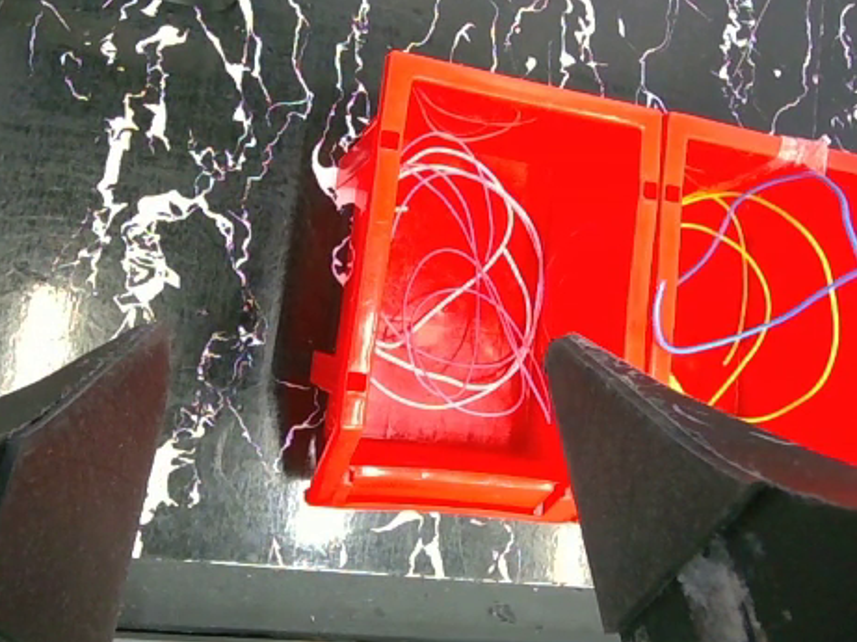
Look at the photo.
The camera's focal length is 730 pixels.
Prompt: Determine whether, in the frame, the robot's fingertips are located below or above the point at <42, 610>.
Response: Above.

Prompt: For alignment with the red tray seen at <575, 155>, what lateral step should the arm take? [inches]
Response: 3.7 in to the right.

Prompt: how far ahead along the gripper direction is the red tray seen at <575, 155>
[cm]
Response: 17.0 cm.

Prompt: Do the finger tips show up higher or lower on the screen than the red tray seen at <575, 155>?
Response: Lower.

